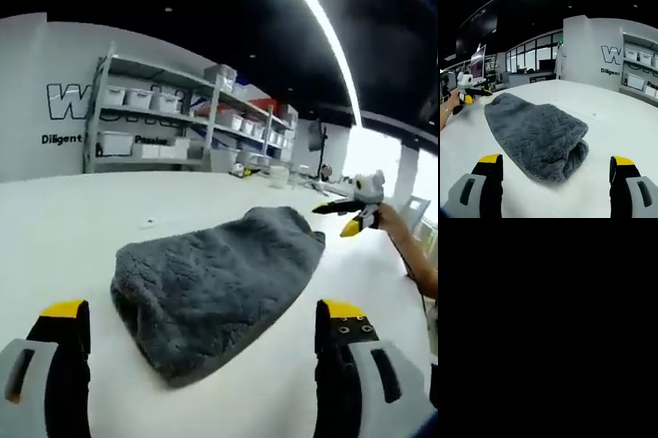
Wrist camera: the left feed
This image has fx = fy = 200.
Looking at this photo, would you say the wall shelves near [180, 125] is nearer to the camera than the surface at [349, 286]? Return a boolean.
false

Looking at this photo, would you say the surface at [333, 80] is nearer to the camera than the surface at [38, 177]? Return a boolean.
false

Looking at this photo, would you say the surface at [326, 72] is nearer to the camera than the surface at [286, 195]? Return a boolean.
false

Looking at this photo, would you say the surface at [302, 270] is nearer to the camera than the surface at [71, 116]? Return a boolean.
true

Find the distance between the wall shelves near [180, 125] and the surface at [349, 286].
about 3.16 meters

